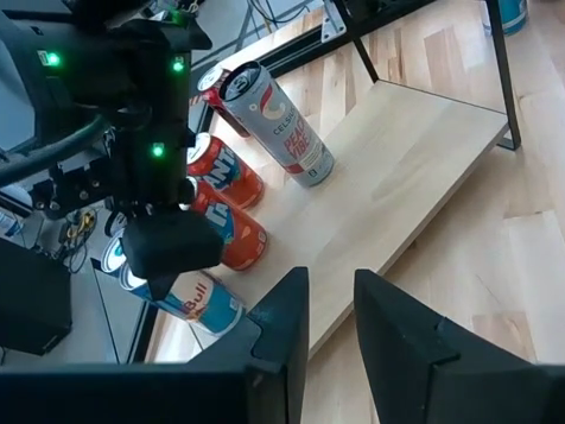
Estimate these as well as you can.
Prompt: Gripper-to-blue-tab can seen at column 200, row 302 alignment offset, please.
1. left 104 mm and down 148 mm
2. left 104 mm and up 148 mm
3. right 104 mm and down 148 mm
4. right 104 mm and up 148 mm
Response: 1

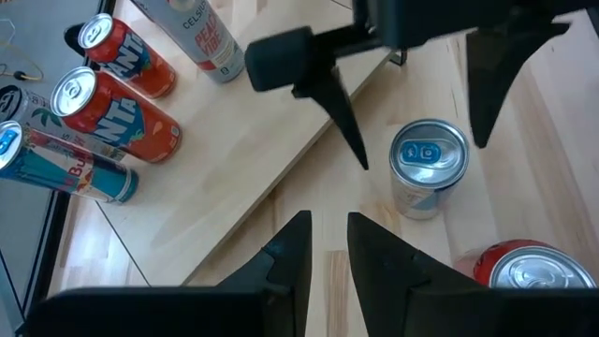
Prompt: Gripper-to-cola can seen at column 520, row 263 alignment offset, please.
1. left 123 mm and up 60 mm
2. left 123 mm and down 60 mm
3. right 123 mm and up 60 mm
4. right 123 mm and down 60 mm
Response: 4

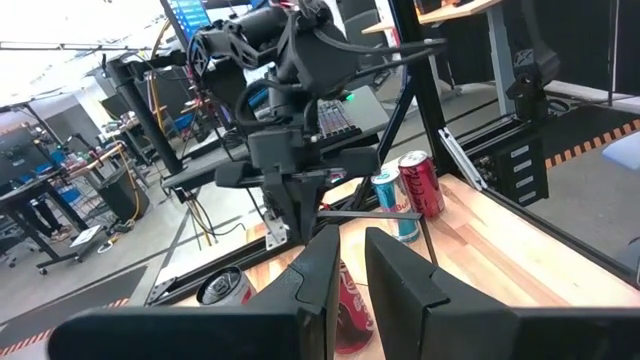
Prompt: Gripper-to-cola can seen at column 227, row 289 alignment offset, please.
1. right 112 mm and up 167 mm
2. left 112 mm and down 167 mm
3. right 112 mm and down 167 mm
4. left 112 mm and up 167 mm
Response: 2

